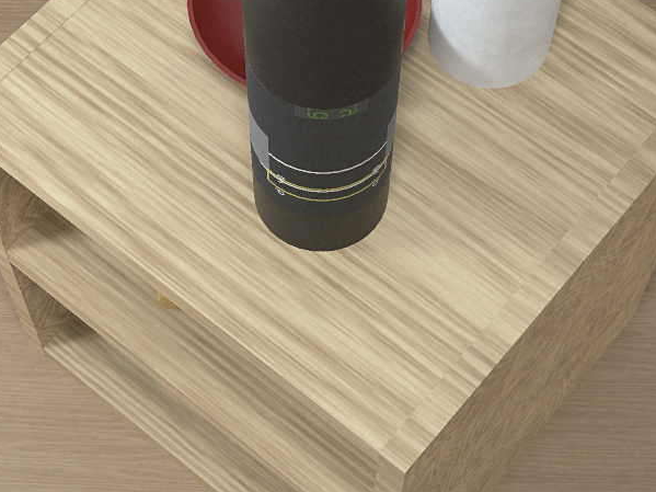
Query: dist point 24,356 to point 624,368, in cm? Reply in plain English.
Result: The 3D distance between point 24,356 and point 624,368 comes to 46.5 cm.
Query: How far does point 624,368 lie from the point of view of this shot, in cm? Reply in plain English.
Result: Measured from the camera, point 624,368 is 123.0 cm away.
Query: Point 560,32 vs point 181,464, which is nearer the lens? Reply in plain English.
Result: Comparing point 560,32 with point 181,464, the nearer to the camera is point 560,32.
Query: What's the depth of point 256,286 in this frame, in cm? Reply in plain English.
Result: Measured from the camera, point 256,286 is 86.8 cm away.
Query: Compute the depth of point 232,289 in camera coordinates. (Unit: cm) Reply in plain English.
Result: Point 232,289 is at a depth of 86.7 cm.
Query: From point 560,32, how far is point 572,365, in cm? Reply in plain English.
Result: The direct distance between point 560,32 and point 572,365 works out to 27.8 cm.
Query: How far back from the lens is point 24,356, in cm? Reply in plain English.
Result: The depth of point 24,356 is 122.8 cm.
